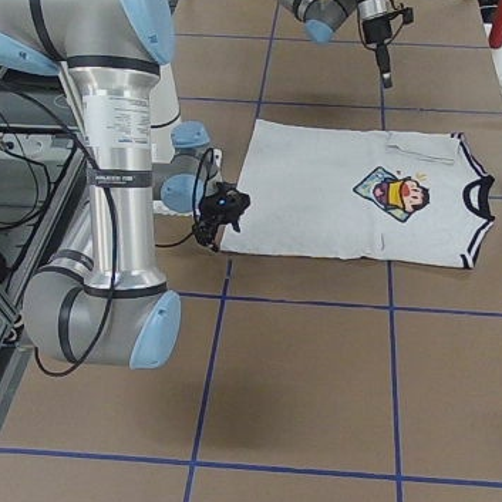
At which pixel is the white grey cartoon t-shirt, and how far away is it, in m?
(303, 189), 1.466 m
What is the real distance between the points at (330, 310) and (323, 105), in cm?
82.1
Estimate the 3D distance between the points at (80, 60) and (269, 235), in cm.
76.2
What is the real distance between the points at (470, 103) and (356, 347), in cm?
102.9
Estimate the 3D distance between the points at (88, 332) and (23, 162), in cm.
228.9
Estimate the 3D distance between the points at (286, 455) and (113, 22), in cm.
77.0
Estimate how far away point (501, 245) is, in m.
1.354
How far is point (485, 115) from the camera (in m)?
1.659
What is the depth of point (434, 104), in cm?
171.2
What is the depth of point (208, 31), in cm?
196.8
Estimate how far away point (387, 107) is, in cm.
170.3
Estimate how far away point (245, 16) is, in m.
2.050
